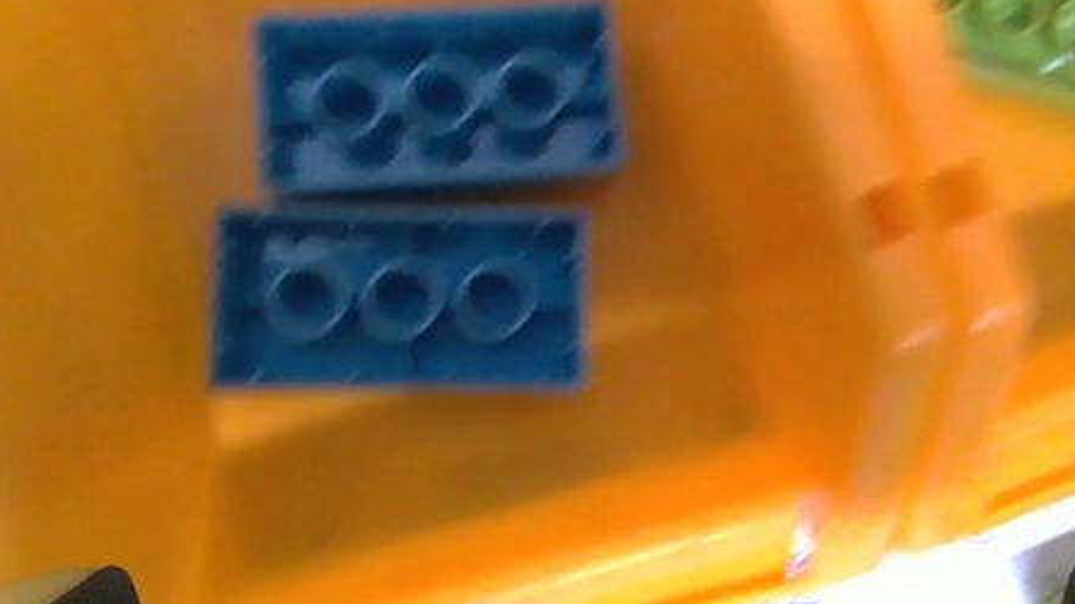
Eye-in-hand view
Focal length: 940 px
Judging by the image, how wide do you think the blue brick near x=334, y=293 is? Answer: 3.0 centimeters
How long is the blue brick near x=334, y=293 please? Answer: 6.2 centimeters
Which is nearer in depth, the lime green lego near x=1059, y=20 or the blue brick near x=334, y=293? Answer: The blue brick
